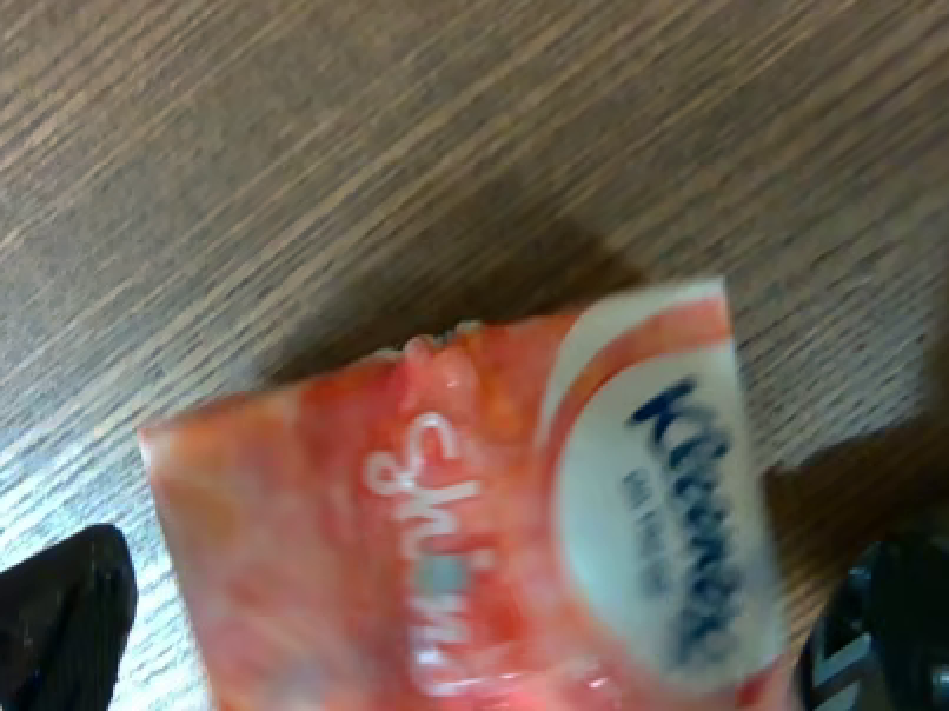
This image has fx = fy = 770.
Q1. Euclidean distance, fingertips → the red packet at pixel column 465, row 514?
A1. 0.013 m

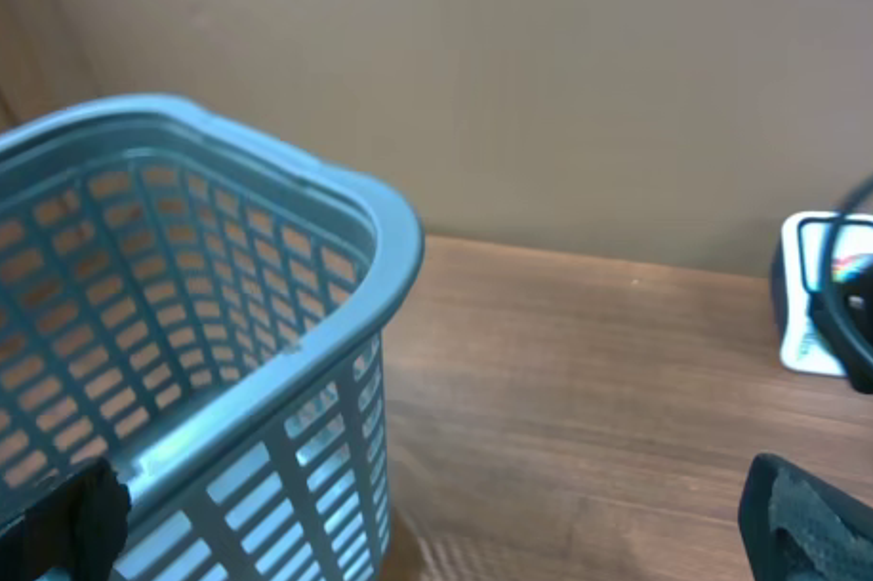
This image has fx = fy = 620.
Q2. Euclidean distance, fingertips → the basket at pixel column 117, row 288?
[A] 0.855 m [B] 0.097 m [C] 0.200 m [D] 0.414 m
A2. D

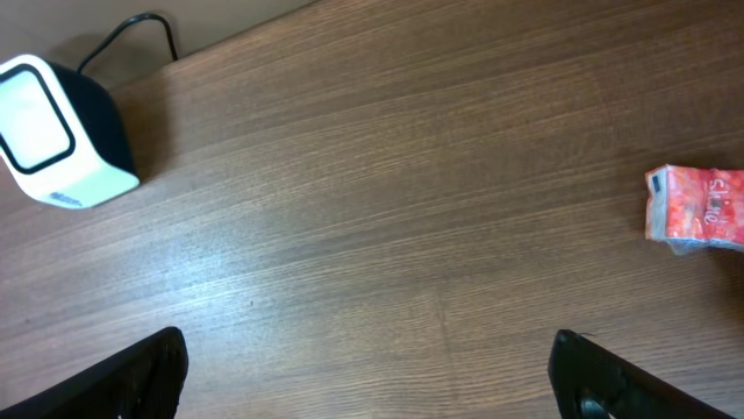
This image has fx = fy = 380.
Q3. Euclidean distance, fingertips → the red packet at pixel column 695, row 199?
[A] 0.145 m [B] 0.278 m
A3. B

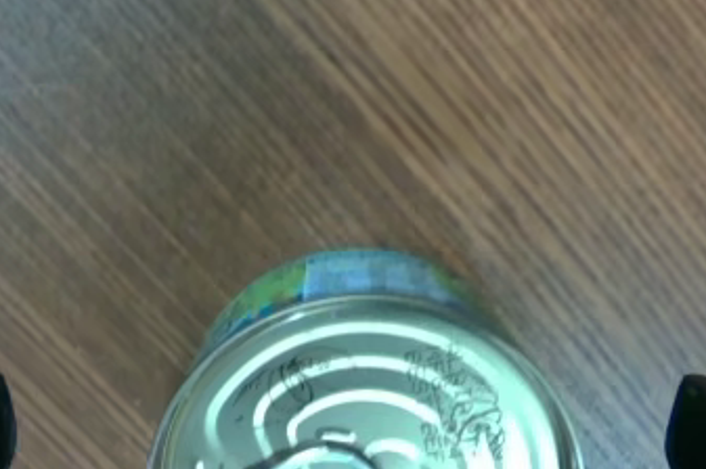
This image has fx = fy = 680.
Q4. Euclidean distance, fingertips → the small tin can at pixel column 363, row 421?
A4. 0.022 m

